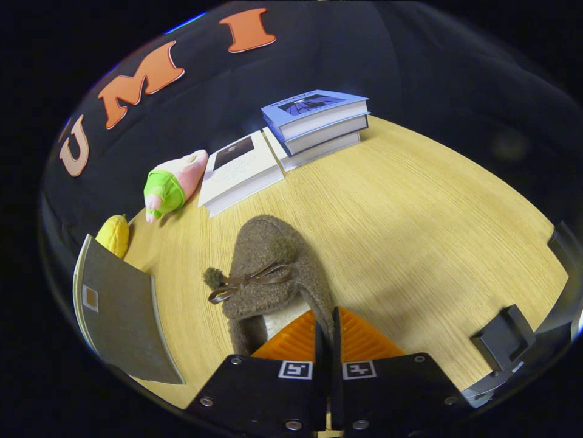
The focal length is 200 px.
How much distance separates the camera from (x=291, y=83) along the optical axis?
0.553 m

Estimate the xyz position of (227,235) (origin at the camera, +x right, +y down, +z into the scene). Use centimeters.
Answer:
(-10.3, 2.9, 30.5)

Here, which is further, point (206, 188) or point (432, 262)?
point (206, 188)

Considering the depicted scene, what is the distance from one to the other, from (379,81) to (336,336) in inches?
37.03

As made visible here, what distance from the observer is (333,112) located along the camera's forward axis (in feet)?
0.930

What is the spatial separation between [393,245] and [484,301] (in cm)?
12.5

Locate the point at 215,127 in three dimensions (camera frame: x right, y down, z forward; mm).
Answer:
(-287, -369, 606)

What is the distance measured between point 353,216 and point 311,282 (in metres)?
0.129

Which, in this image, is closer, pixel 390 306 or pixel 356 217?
pixel 390 306

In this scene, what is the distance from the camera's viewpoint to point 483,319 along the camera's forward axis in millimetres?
93

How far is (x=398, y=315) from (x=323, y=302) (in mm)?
79

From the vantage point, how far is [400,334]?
0.126 m

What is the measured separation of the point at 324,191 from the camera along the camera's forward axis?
290 mm

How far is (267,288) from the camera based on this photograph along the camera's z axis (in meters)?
0.135

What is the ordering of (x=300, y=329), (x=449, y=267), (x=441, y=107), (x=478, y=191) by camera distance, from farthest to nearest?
(x=441, y=107) → (x=478, y=191) → (x=449, y=267) → (x=300, y=329)

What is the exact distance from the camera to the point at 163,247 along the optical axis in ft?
1.214

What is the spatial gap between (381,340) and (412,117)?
0.951 metres

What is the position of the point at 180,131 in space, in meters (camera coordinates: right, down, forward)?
(-0.417, -0.355, 0.566)

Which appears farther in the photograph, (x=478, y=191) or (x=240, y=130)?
(x=240, y=130)

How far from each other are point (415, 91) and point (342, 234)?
0.830 meters

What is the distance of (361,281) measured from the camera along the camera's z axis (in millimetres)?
177

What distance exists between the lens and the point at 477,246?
14.2 centimetres

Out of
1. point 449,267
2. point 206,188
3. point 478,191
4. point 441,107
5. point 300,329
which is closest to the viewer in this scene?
point 300,329
